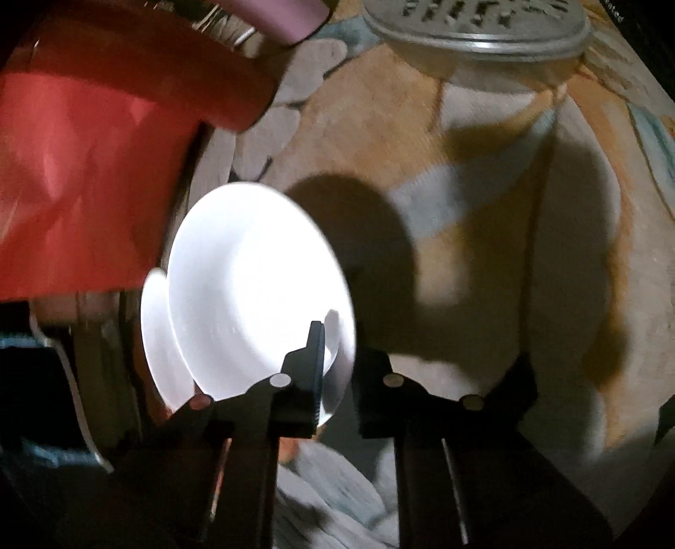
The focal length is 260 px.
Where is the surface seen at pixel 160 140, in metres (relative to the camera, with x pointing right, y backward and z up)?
(-0.157, -0.177, 0.118)

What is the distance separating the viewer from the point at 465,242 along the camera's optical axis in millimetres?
105

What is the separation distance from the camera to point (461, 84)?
0.320 feet

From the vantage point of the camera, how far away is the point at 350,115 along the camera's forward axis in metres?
0.136

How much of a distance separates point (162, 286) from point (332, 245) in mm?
150

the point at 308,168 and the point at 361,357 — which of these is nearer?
the point at 361,357

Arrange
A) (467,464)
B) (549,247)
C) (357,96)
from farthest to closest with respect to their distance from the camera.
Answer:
(357,96), (549,247), (467,464)

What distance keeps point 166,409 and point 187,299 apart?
0.912 ft

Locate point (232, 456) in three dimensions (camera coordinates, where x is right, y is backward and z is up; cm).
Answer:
(-2.4, -4.6, -4.4)

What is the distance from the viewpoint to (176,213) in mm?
247

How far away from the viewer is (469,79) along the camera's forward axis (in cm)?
9.1

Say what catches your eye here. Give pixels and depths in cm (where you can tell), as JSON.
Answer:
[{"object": "smaller bowl", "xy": [252, 287], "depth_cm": 14.7}, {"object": "perforated metal lid", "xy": [476, 21]}]

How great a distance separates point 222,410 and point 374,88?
173 millimetres

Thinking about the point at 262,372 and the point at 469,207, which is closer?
the point at 469,207

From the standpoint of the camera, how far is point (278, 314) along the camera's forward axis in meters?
0.143

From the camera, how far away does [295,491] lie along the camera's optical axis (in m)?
0.154

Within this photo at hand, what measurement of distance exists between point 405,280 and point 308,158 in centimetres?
9.5

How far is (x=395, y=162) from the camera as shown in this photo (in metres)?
0.122
